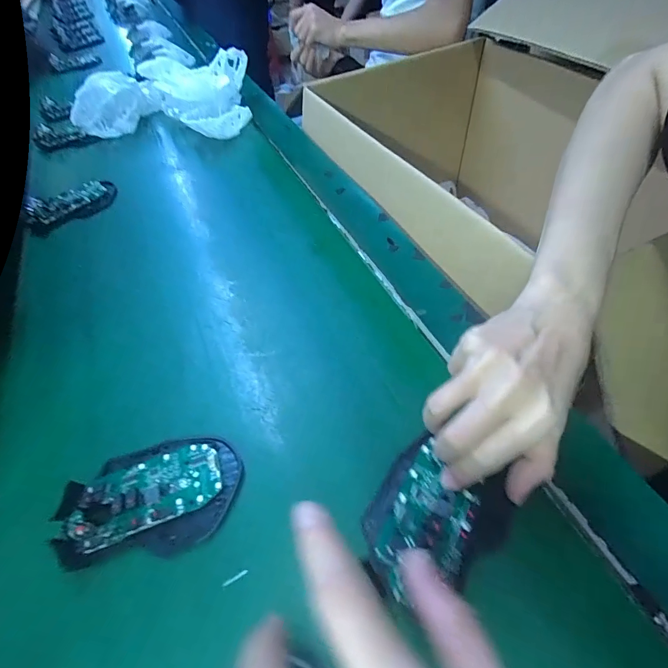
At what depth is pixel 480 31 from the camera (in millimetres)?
610

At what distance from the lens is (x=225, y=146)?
1.849 ft

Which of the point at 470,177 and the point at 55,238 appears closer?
the point at 55,238

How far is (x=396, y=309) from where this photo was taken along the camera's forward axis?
0.349 meters

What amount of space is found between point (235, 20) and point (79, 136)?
0.765 metres

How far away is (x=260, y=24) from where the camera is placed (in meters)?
1.099

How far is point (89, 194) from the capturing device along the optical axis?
48.0cm

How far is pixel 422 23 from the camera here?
75.0cm

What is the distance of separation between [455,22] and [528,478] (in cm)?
90.4

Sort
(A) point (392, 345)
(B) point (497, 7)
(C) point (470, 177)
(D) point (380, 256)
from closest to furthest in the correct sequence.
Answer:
(A) point (392, 345), (D) point (380, 256), (B) point (497, 7), (C) point (470, 177)

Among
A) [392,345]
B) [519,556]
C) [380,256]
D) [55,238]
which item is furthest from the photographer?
[55,238]

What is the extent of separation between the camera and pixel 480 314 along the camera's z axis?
33.0 centimetres

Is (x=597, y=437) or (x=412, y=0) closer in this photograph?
(x=597, y=437)

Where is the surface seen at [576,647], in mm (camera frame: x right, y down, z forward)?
(126, 162, 191)

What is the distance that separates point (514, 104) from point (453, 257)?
457mm

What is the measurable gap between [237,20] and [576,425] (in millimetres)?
1343

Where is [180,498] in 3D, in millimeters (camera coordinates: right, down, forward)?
(-102, 109, 244)

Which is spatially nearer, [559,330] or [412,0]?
[559,330]

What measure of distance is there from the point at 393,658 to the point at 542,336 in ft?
0.582

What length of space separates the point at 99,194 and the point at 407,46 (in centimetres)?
71.4

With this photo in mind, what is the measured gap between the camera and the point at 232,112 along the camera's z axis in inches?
22.55

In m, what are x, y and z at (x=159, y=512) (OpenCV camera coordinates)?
(-0.113, 0.116, 0.239)

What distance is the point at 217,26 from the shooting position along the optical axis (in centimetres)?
106.7
